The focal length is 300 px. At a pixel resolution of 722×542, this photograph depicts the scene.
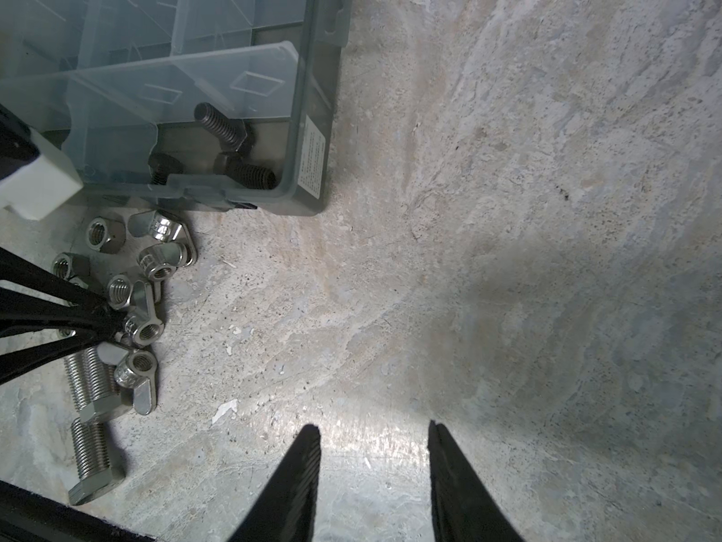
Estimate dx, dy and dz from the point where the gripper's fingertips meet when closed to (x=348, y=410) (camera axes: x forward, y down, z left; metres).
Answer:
(0.080, 0.025, 0.009)

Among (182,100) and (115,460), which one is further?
(115,460)

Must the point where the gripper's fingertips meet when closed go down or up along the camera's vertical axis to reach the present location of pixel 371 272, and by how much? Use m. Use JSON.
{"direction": "up", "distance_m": 0.048}

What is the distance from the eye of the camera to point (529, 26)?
165 mm

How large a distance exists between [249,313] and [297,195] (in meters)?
0.088

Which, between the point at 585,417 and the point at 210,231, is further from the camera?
the point at 210,231

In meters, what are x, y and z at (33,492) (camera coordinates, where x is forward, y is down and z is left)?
(0.243, 0.158, 0.249)

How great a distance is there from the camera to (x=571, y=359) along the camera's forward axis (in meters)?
0.144

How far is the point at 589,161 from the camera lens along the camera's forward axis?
15.0cm

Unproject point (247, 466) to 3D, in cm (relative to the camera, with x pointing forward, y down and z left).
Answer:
(19.1, 11.2, 6.9)

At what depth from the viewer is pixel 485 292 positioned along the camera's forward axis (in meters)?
0.159

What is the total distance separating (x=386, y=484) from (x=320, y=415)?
0.049 m

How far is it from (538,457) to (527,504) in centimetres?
2.1

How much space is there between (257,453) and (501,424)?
5.58 inches

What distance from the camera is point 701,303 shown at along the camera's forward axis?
0.430 feet

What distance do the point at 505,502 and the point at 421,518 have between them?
0.387 feet

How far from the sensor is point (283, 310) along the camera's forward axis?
0.636 feet

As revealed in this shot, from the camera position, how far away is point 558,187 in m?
0.153

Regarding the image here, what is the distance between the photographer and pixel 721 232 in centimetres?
13.1

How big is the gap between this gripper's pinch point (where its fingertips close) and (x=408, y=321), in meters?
0.082

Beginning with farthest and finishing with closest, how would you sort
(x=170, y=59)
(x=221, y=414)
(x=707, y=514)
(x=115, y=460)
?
(x=115, y=460) > (x=221, y=414) > (x=170, y=59) > (x=707, y=514)

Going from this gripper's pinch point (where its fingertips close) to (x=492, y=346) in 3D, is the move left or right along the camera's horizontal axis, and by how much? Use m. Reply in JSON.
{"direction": "right", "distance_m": 0.066}

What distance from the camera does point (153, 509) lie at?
208 millimetres

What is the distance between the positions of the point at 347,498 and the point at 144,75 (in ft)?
0.826

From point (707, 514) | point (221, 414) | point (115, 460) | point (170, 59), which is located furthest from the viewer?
point (115, 460)

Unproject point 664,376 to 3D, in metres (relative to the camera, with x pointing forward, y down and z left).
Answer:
(0.132, 0.044, -0.136)

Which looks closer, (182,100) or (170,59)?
(170,59)
